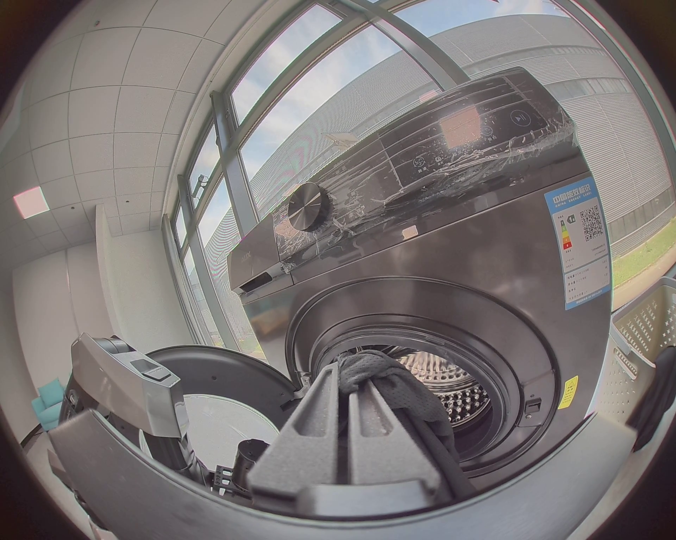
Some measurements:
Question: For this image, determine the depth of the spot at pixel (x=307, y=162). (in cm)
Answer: Estimated at 103.9 cm.

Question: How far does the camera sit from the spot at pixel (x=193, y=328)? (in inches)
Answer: Somewhere near 119.4 in.

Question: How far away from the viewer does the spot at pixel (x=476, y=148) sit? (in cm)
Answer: Somewhere near 11.3 cm.

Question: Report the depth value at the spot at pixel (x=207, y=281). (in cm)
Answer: It's about 224.4 cm away.

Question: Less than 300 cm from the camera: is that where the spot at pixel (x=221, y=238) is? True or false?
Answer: True.

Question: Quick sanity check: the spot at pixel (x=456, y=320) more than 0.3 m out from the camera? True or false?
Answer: False.

